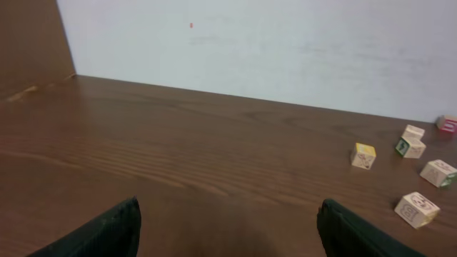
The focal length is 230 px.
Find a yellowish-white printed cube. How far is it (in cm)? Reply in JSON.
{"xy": [364, 153], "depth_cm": 38.4}
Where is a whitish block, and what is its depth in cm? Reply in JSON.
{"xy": [418, 210], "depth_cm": 28.8}
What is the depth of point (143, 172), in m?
0.352
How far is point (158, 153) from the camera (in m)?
0.391
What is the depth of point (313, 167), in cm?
38.9
